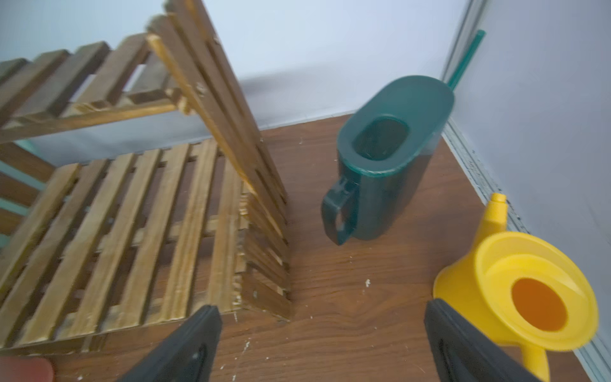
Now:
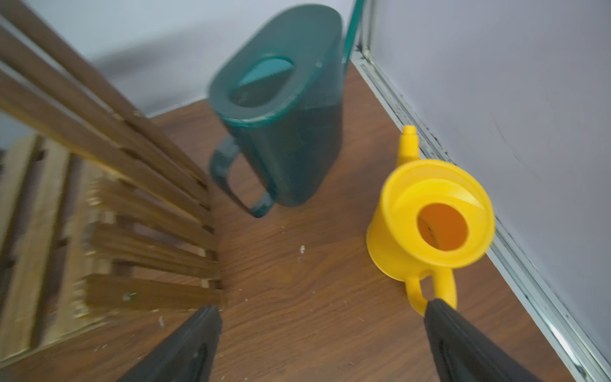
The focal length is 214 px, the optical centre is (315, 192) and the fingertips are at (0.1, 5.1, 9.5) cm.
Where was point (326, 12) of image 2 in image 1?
[441, 88]
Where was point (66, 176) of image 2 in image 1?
[211, 182]
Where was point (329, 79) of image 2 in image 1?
[432, 141]
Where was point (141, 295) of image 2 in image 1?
[260, 296]
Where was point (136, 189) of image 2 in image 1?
[258, 203]
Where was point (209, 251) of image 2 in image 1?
[284, 263]
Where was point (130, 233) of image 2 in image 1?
[257, 241]
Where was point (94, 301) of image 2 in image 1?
[243, 294]
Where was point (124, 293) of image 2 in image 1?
[254, 291]
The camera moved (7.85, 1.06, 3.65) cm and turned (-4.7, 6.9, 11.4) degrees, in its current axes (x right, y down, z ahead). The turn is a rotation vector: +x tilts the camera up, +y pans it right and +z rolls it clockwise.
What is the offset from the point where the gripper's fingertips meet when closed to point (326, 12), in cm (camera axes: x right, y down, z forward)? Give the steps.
Same point in image 1: (441, 88)
Lens distortion: small
With the camera's turn undone = (441, 88) rotated by (4.7, -6.9, -11.4) degrees = (390, 51)
Parallax in x = 390 - 326 = 64 px
Pixels from centre = 390 - 315 = 75 px
Depth = (focal length * move right - pixels from centre * move ahead) / parallax = (214 * 7.85 - 75 * 3.65) / 64 = (1679.9 - 273.75) / 64 = 1406.15 / 64 = 22.0 cm
Right of the camera ≈ 1.1 cm
Down from the camera ≈ -17.3 cm
From the fingertips = (right, down, depth) - fingertips = (1.1, -17.3, 22.0) - (0.1, 5.1, 9.5) = (1.0, -22.4, 12.5) cm
Between the fingers? no
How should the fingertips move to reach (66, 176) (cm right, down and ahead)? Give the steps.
Same point in image 1: (211, 182)
Lens distortion: small
With the camera's turn undone = (211, 182) rotated by (4.7, -6.9, -11.4) degrees = (175, 188)
Parallax in x = 175 - 66 = 109 px
Pixels from centre = 175 - 315 = -140 px
Depth = (focal length * move right - pixels from centre * move ahead) / parallax = (214 * 7.85 - (-140) * 3.65) / 109 = (1679.9 - (-511)) / 109 = 2190.9 / 109 = 20.1 cm
Right of the camera ≈ -23.5 cm
Down from the camera ≈ -1.4 cm
From the fingertips = (right, down, depth) - fingertips = (-23.5, -1.4, 20.1) - (0.1, 5.1, 9.5) = (-23.6, -6.5, 10.6) cm
Between the fingers? no
